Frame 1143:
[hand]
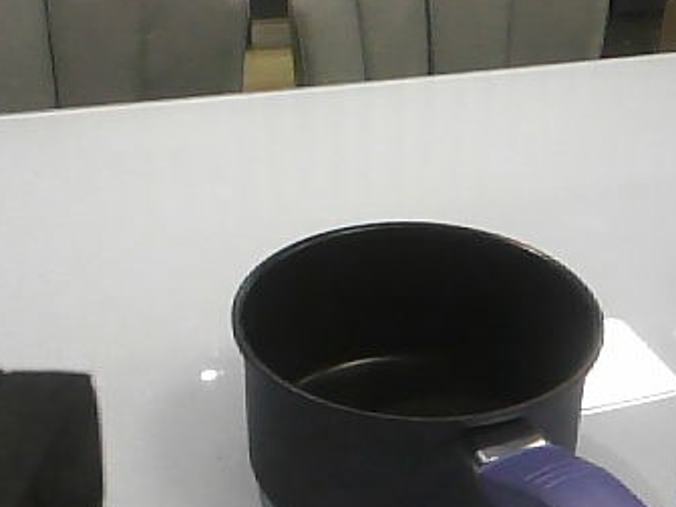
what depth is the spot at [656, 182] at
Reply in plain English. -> Estimated at 78.3 cm.
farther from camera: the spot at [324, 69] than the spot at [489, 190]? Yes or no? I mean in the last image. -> yes
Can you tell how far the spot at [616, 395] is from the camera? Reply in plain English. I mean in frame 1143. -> Roughly 53.1 cm.
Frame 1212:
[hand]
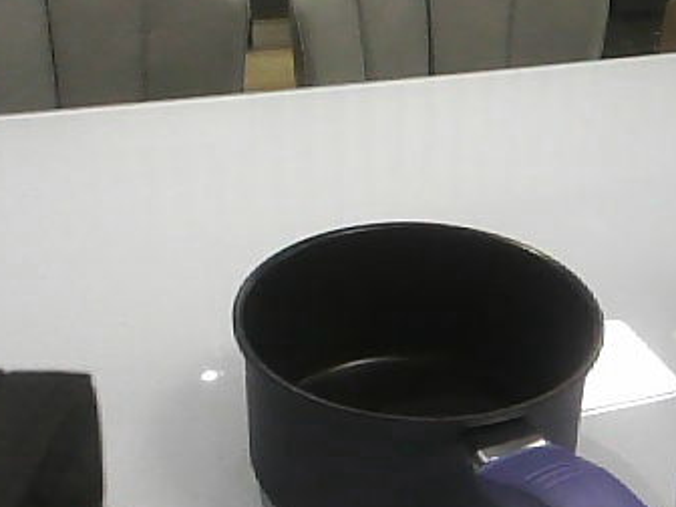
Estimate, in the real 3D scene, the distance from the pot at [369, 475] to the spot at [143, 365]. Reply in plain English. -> Estimated: 20.4 cm.
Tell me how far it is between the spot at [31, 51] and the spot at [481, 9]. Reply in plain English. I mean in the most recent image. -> Looks like 62.4 cm.
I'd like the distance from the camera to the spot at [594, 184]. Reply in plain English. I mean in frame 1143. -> The depth is 77.9 cm.
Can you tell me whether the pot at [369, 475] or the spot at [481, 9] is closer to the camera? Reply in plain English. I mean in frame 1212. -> Going with the pot at [369, 475].
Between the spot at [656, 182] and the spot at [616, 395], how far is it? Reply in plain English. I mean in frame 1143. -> My estimate is 30.4 cm.
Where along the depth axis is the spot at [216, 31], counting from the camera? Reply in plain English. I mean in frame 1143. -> Roughly 126.5 cm.
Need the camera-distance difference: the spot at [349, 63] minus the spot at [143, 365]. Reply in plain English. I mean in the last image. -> Estimated 77.9 cm.
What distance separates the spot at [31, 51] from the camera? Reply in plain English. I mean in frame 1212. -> Roughly 129.7 cm from the viewpoint.
